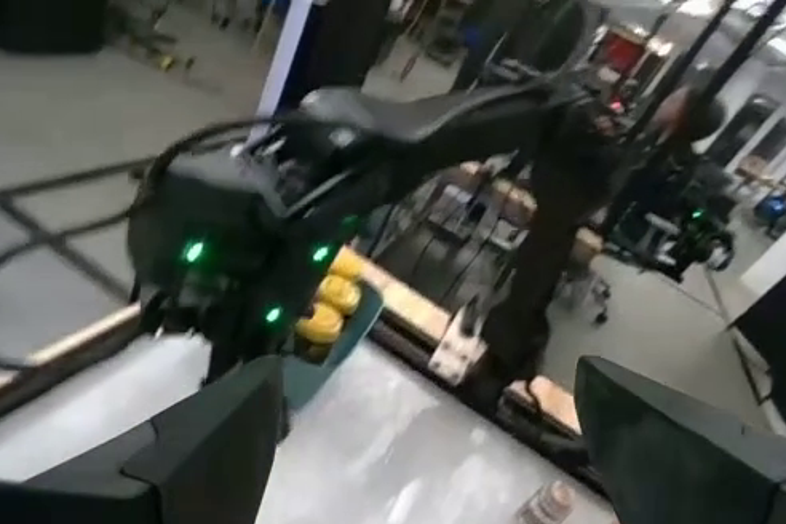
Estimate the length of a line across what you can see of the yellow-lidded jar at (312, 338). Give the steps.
True size ≈ 6.0 cm
Endpoints: (302, 356), (332, 307)
Size in the image = √((332 - 302)² + (356 - 307)²) = 57 px
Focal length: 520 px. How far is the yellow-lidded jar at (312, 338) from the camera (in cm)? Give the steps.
Depth = focal length · true size / size in the image = 520 · 6.0 / 57 = 54.7 cm
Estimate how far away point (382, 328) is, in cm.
74.7
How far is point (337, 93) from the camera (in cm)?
32.1
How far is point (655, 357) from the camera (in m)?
3.116
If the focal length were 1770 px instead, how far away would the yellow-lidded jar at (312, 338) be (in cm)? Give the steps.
Depth = focal length · true size / size in the image = 1770 · 6.0 / 57 = 186.3 cm
